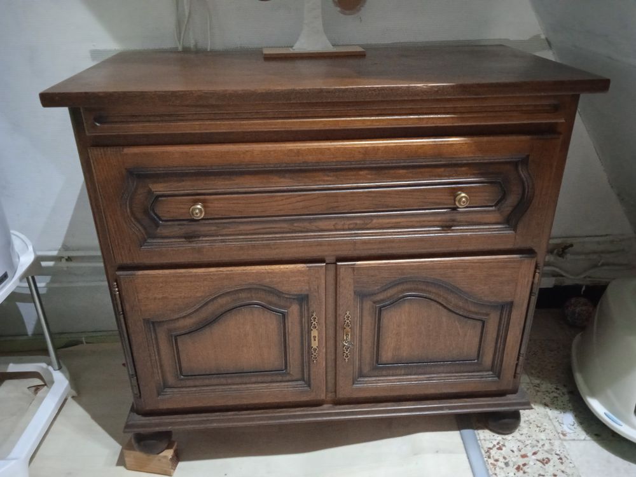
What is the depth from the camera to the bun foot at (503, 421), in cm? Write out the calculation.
Edges: (486, 423), (520, 423)
Actual size across the line of sight: about 8.9 cm
Size in the image = 520 - 486 = 34 px
Focal length: about 510 px
Distance from the camera = focal length * actual size / size in the image = 510 * 8.9 / 34 = 133.5 cm
